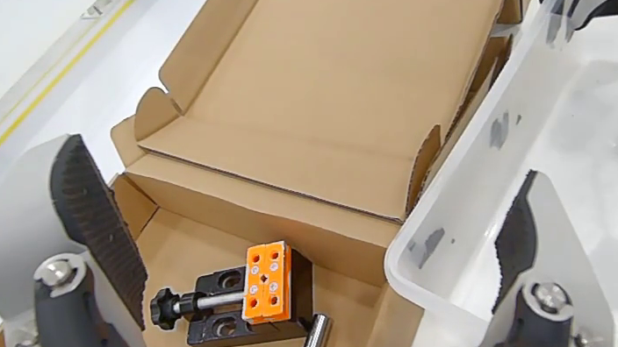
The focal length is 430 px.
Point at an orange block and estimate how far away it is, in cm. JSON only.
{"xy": [269, 263], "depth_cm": 31.3}
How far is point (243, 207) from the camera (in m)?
0.338
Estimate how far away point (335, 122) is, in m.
0.380
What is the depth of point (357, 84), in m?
0.392
